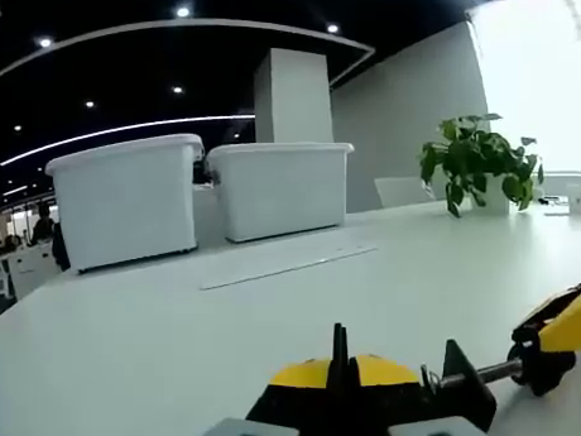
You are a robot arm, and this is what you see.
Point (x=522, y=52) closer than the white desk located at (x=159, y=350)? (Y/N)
N
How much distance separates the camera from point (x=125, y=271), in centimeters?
approx. 49.9 cm
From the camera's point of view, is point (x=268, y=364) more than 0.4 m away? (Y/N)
N
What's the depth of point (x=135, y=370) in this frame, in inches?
approx. 6.0 in
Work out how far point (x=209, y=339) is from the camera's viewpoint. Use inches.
approx. 8.0 in
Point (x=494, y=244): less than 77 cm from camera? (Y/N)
Y
